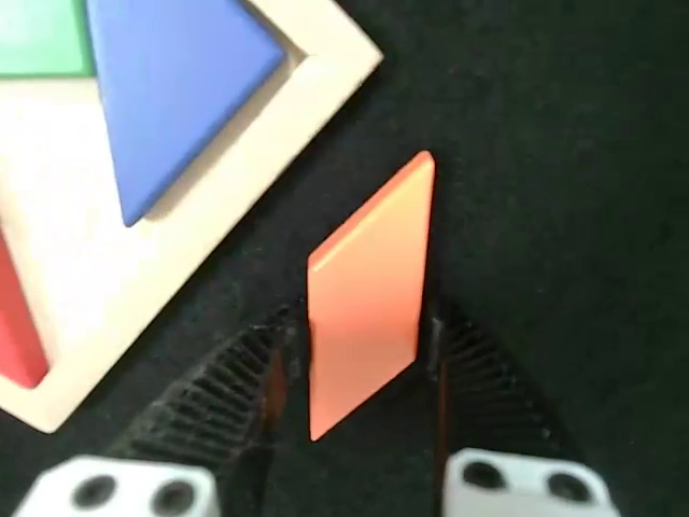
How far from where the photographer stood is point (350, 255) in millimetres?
105

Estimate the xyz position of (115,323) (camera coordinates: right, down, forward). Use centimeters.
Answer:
(-5.2, 1.7, 11.5)

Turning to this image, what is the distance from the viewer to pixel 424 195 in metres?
0.10

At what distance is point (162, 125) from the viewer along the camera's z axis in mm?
94

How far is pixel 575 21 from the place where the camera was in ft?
0.30

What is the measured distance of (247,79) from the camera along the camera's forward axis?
0.09 m

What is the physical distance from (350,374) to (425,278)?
0.03m

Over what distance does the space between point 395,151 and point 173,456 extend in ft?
0.23

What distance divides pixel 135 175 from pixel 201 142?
0.049 feet

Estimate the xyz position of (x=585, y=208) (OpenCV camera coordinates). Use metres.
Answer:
(0.054, -0.009, 0.107)

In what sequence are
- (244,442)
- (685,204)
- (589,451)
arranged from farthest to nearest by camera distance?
1. (589,451)
2. (685,204)
3. (244,442)

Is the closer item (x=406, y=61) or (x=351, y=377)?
(x=406, y=61)

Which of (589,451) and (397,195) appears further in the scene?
(589,451)

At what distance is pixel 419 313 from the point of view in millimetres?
113

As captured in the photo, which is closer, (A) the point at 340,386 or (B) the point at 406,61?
(B) the point at 406,61

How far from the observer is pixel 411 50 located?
0.09 metres

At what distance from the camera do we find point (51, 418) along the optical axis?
0.12m

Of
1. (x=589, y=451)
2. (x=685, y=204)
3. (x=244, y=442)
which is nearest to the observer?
(x=244, y=442)

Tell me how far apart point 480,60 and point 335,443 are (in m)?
0.10

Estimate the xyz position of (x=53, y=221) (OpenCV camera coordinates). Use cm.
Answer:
(-6.2, -0.6, 10.6)

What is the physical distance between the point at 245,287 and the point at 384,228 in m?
0.04

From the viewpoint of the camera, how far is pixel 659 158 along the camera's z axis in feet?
0.34

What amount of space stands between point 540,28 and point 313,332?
0.257 feet
